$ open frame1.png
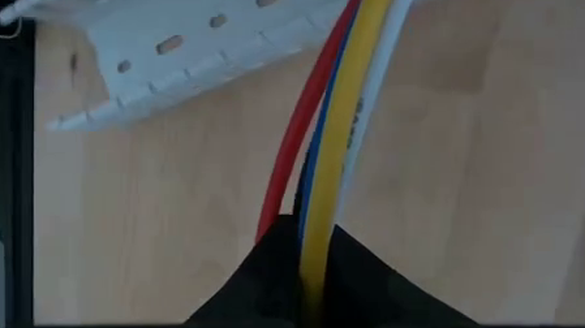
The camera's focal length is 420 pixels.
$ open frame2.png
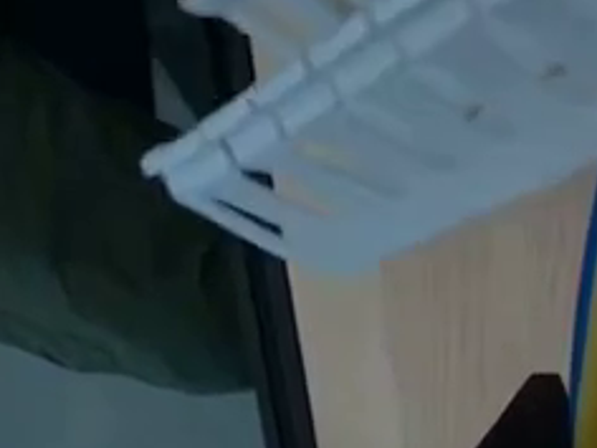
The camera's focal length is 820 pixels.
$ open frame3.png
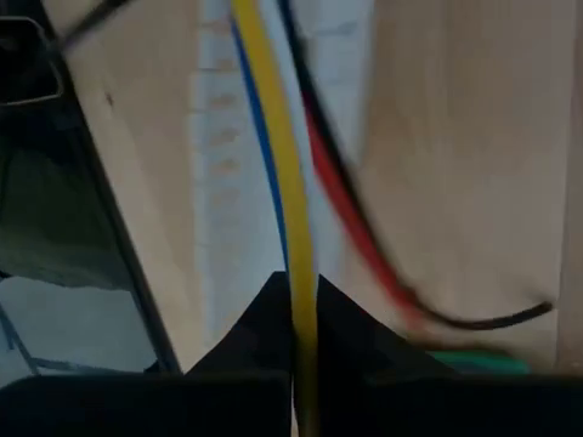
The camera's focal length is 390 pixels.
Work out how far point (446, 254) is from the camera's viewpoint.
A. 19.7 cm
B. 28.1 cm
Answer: A
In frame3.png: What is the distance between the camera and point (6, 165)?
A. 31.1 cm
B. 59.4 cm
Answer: B
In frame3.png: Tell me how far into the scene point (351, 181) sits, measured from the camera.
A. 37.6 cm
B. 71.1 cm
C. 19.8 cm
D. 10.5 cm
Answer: C
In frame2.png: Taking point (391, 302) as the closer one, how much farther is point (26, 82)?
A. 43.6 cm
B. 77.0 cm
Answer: A
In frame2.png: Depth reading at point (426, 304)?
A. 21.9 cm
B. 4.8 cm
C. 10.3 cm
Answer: A
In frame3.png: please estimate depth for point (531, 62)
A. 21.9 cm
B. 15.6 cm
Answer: B
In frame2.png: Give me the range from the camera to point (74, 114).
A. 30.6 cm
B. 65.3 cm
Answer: B
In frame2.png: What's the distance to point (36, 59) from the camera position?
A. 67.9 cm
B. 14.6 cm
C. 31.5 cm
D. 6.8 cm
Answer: A
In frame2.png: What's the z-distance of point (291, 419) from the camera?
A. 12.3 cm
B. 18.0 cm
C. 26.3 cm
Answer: C
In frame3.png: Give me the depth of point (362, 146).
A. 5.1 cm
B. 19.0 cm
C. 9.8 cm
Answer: B
